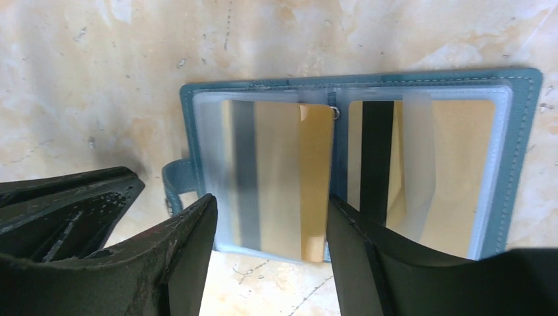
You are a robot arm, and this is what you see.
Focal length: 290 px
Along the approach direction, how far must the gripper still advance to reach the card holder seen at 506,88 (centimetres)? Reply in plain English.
1.7 cm more.
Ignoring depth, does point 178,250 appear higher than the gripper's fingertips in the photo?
No.
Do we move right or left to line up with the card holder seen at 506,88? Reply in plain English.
Right.
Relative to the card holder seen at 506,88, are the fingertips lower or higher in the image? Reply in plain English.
In the image, the fingertips appear lower than the card holder seen at 506,88.
